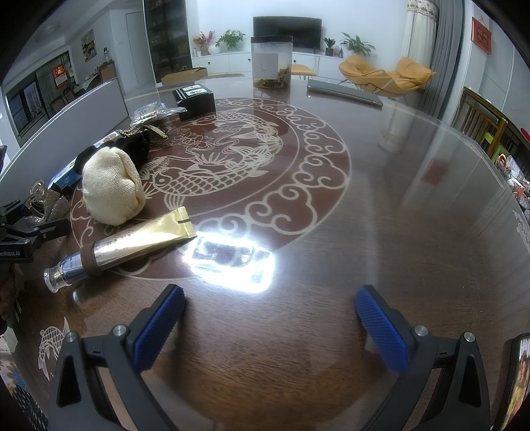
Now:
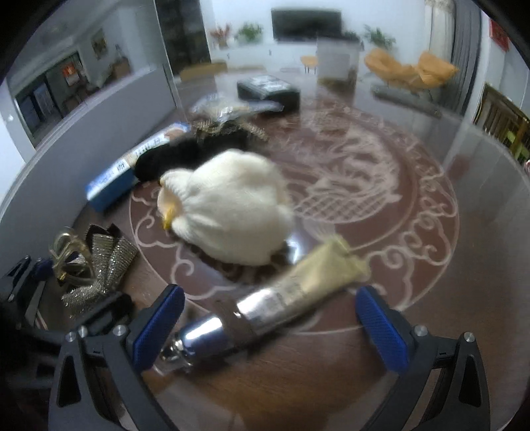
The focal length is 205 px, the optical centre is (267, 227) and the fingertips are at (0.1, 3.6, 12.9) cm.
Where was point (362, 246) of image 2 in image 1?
[200, 213]
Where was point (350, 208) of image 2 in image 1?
[207, 184]
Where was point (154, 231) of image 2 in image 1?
[81, 209]
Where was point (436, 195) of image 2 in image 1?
[320, 170]
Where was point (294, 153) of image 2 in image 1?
[187, 145]
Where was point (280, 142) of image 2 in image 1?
[182, 137]
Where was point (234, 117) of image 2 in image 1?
[143, 121]
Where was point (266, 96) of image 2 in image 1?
[182, 101]
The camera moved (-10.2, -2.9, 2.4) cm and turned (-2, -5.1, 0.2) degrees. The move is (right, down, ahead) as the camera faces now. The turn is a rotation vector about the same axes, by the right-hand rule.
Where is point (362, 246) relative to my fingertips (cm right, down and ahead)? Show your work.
Same point in image 1: (200, 213)
Lens distortion: small
Corrected for the turn = (200, 213) rotated by (2, 5.1, -0.2) degrees = (219, 206)
Parallax in x = 219 - 362 = -143 px
Pixels from centre = 219 - 267 = -48 px
Depth = (focal length * move right - pixels from centre * move ahead) / parallax = (205 * (-10.2) - (-48) * 2.4) / (-143) = (-2091 - (-115.2)) / (-143) = -1975.8 / (-143) = 13.8 cm
Right of the camera ~ 6.9 cm
Down from the camera ~ 1.4 cm
From the fingertips = (right, down, depth) - fingertips = (6.9, 1.4, 13.8) - (0.1, 3.6, 12.9) = (6.8, -2.2, 0.9) cm
Between the fingers? no
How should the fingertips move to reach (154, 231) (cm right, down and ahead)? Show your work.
Same point in image 1: (81, 209)
Lens distortion: too large to triangulate
Estimated depth ~ 15.1 cm
Right of the camera ~ -9.4 cm
Down from the camera ~ 0.3 cm
From the fingertips = (right, down, depth) - fingertips = (-9.4, 0.3, 15.1) - (0.1, 3.6, 12.9) = (-9.5, -3.3, 2.2) cm
Between the fingers? no
